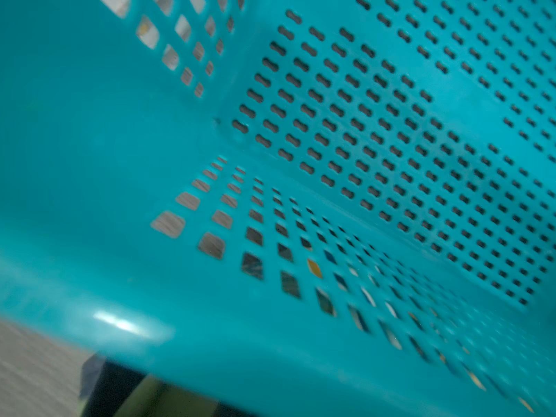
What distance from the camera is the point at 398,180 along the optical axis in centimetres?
15.5

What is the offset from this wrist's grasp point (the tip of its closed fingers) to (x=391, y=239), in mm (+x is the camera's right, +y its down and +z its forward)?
(81, -29, 65)

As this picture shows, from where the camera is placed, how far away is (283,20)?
0.127m

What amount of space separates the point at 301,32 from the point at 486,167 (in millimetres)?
147

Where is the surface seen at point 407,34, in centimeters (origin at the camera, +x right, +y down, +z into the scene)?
(7.6, -9.6, 14.0)

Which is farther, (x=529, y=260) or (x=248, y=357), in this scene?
(x=529, y=260)

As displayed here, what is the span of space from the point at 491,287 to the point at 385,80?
0.159m

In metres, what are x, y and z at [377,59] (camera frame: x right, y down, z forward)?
(0.059, -0.083, 0.140)

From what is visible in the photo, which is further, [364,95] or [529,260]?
[529,260]

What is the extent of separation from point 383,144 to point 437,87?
0.046m

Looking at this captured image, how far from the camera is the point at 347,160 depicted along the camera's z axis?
148 millimetres

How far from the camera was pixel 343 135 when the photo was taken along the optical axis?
0.147m

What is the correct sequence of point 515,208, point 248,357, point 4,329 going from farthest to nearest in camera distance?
point 515,208 > point 4,329 > point 248,357

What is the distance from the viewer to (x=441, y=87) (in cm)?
14.9

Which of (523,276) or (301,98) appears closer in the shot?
(301,98)

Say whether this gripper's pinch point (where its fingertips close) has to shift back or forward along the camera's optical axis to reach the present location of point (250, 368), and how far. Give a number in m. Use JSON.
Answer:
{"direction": "back", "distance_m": 0.062}

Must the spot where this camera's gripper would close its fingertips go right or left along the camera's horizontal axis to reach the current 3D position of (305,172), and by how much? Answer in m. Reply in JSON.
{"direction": "right", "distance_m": 0.023}

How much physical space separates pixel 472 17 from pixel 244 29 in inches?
5.40

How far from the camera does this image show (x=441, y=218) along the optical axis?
16.4 centimetres

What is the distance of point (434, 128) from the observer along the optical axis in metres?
0.153

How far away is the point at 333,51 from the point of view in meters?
0.134

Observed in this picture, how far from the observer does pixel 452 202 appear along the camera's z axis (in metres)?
0.164

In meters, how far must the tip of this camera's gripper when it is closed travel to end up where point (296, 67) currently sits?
0.131

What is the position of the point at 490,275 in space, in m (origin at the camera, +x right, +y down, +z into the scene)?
(0.152, 0.045, 0.178)

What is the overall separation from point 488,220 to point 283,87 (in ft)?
0.541

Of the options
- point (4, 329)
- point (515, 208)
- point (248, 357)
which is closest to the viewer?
point (248, 357)
